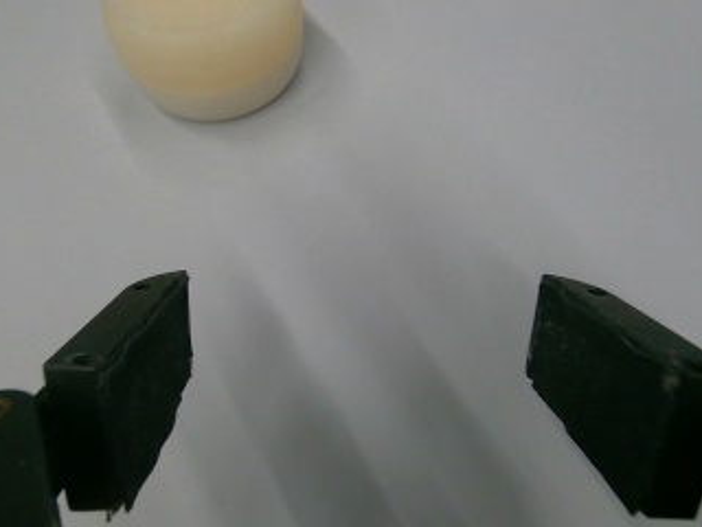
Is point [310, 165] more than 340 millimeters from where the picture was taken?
No.

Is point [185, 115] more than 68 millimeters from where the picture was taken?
Yes.

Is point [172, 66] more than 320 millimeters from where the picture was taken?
No.

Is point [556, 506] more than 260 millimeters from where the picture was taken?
No.

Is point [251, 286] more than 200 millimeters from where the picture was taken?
No.

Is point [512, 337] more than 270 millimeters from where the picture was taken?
No.

